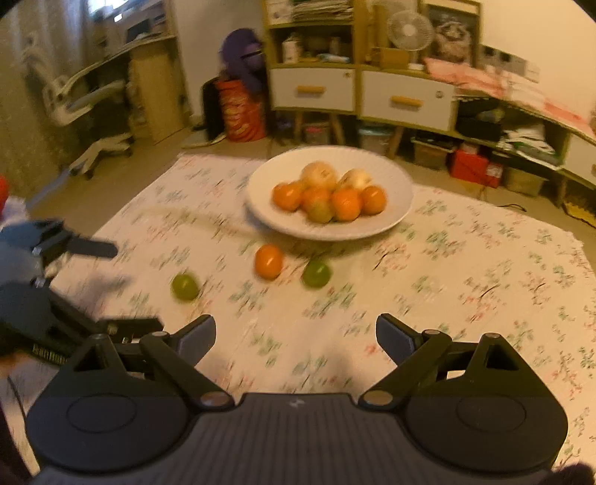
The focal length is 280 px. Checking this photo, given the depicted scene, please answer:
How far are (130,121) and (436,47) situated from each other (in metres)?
1.880

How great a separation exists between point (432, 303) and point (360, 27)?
1065mm

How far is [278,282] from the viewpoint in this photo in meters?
0.285

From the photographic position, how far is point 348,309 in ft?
0.807

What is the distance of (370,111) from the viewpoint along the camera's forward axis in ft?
3.221

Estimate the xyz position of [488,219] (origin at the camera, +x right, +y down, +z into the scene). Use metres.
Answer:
(0.275, -0.048, 0.324)

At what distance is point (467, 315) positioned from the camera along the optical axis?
8.90 inches

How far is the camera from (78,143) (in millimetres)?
1456

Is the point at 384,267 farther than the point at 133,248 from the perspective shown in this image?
No

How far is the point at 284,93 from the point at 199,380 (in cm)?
123.2

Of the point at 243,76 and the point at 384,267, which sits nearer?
the point at 384,267

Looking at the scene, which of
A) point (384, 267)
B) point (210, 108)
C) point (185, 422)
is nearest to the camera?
point (185, 422)

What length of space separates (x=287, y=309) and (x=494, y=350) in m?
0.204

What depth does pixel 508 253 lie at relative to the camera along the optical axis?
0.277m

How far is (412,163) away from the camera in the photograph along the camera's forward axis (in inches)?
43.16

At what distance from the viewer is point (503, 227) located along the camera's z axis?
0.311 meters

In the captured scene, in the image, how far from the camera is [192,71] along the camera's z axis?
1.401 m

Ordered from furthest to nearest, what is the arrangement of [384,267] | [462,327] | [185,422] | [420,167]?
[420,167] > [384,267] > [462,327] > [185,422]

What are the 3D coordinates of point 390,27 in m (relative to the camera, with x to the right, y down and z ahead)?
(0.381, -0.908, 0.788)

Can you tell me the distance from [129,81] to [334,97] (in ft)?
4.194

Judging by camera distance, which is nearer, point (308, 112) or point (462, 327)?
point (462, 327)

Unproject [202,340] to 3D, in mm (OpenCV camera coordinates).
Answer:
(-39, 36, 108)

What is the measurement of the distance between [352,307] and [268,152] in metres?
1.120
